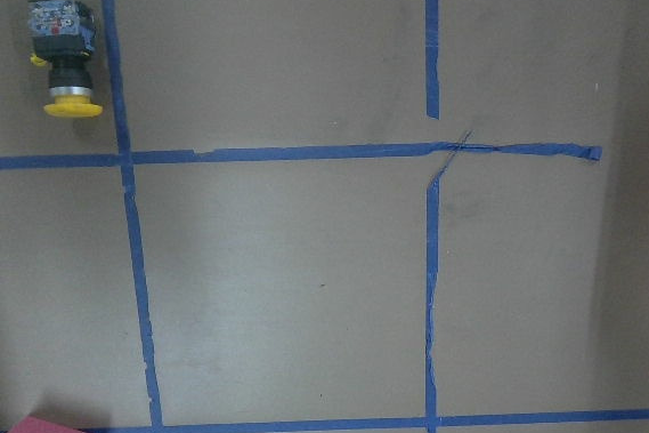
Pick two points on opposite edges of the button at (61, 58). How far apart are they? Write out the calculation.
Actual size ≈ 4.3 cm
Edge pixels: (31, 61), (91, 56)
Size in the image = √((91 - 31)² + (61 - 56)²) = 60 px
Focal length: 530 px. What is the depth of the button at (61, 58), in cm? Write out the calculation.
Distance = focal length × actual size / size in the image = 530 × 4.3 / 60 = 38.0 cm
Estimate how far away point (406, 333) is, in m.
0.45
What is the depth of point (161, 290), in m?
0.44
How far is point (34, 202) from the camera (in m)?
0.42
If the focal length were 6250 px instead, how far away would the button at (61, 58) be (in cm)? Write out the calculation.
Distance = focal length × actual size / size in the image = 6250 × 4.3 / 60 = 447.9 cm
